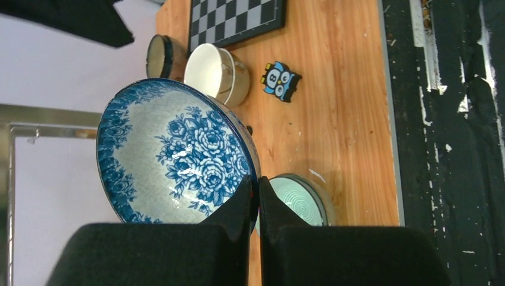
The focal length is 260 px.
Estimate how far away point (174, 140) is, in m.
0.187
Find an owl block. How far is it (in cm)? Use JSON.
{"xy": [279, 80], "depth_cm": 41.8}
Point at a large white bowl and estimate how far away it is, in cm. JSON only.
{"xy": [177, 155], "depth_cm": 19.3}
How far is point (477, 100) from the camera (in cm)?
24.8
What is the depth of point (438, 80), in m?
0.273
